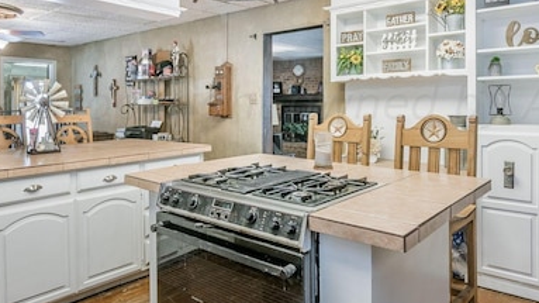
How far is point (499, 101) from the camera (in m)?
3.21
